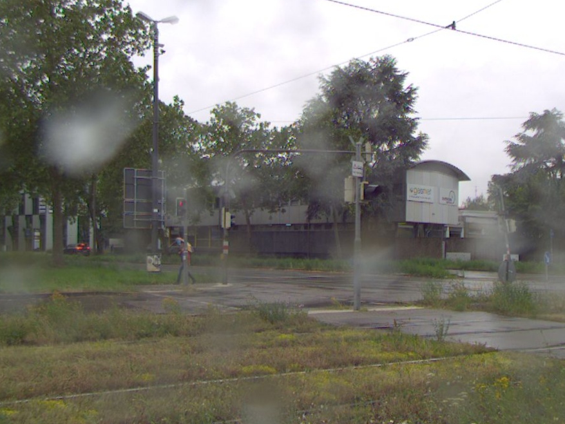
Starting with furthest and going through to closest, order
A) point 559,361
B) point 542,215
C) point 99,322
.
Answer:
point 542,215 → point 99,322 → point 559,361

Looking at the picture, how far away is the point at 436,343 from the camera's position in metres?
8.88

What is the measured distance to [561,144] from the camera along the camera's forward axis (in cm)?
7602

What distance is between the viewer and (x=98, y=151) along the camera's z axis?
122 feet

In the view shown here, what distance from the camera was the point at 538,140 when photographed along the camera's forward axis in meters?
75.2

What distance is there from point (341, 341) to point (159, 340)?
2557 mm

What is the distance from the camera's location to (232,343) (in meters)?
8.55

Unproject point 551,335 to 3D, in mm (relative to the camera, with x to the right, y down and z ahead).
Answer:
(4353, 1915, 10213)

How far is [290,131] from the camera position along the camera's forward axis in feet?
164

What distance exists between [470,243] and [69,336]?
166 ft

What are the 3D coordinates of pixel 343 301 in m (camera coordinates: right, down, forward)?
(1.43, 2.04, 14.95)

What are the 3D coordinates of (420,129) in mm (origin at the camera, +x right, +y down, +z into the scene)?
(12704, -7313, 58739)

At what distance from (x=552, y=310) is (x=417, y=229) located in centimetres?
5097

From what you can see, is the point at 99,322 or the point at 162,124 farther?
the point at 162,124

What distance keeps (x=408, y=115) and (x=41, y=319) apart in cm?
5238

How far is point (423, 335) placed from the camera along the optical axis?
9181mm

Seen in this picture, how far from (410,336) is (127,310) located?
4710mm

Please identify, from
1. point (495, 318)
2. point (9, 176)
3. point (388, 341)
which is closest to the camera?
point (388, 341)

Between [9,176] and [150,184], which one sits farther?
[9,176]

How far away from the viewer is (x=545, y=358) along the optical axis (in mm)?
7791

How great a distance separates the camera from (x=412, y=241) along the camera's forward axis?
58.4 meters

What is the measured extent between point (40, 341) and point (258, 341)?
2969 mm

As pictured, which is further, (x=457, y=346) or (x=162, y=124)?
(x=162, y=124)
